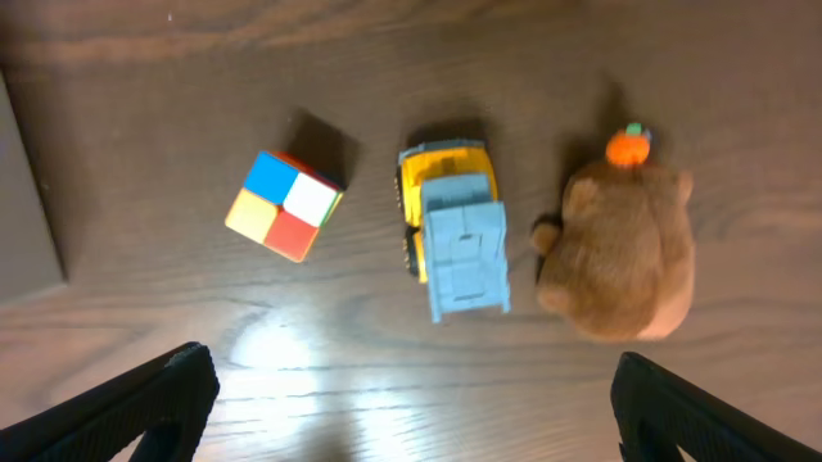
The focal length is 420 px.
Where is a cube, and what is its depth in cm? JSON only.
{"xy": [287, 200], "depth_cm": 24.2}
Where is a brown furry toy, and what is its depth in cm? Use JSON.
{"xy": [614, 282], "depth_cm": 24.3}
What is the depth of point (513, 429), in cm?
32.6
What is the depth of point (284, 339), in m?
0.307
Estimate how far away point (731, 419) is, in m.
0.064
